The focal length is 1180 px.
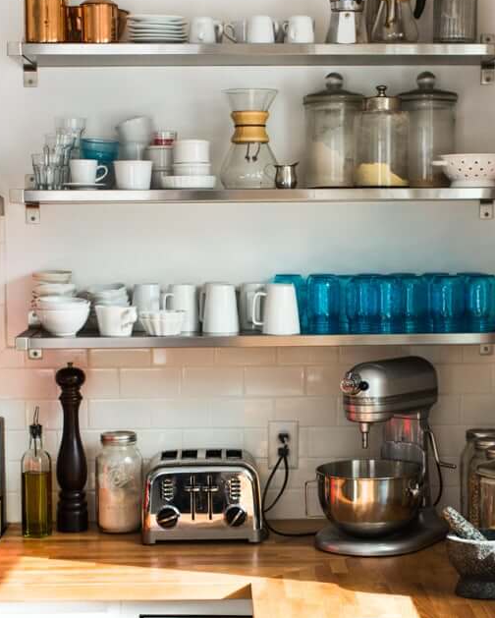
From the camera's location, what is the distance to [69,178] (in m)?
3.13

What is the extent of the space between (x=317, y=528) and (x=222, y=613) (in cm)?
56

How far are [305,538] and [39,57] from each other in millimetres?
1503

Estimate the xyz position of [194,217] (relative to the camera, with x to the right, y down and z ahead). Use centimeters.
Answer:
(-15, -26, 337)

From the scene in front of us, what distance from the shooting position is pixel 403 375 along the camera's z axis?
3.12 metres

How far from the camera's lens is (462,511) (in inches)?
131

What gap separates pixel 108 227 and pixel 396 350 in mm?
898

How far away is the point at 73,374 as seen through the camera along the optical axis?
3.31m

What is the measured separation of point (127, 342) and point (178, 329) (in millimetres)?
143

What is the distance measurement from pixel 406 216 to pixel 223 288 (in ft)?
1.99

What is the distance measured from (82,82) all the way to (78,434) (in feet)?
3.25

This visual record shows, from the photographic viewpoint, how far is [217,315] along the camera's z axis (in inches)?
124

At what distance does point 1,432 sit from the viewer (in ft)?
11.2

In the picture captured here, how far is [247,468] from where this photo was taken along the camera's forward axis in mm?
3175

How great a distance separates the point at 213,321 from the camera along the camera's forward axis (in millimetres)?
3159

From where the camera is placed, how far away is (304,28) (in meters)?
3.10

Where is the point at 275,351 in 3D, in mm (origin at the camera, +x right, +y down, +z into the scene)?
(81, 122, 3403)

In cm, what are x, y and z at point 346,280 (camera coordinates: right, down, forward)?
(28, -8, 332)
